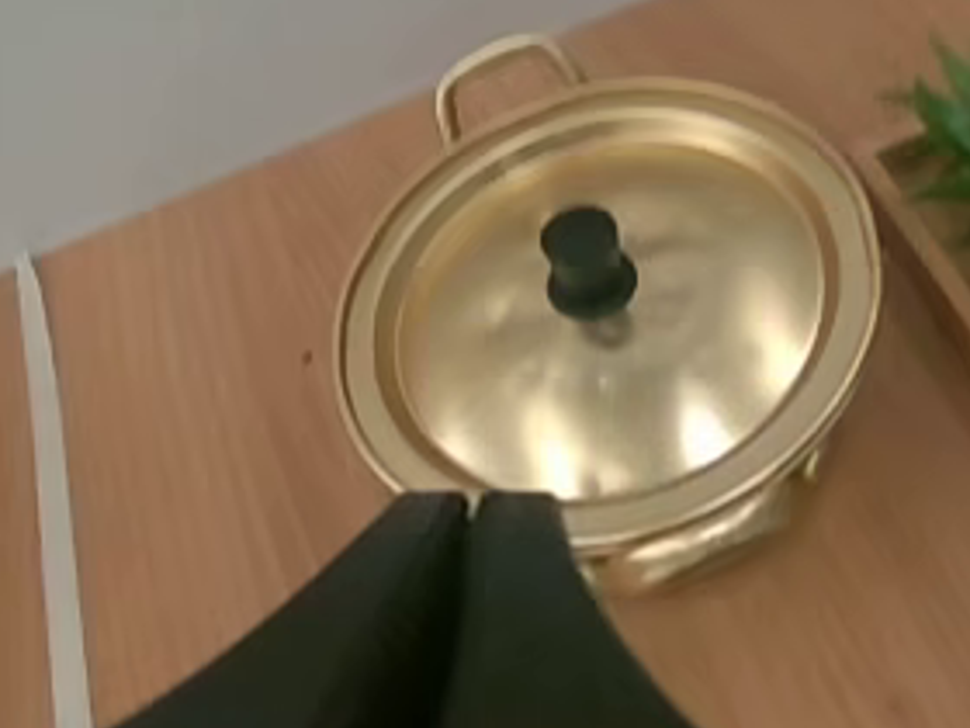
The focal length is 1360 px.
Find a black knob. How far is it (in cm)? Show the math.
Location: (590, 272)
Opposite edges: (581, 210), (596, 316)
Size in pixels = √((596 - 581)² + (316 - 210)²) = 107 px
Actual size ≈ 3.2 cm
Distance = focal length · actual size / size in pixels = 1360 · 3.2 / 107 = 40.7 cm
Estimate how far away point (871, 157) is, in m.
0.485
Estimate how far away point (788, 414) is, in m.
0.367
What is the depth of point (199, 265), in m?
0.559
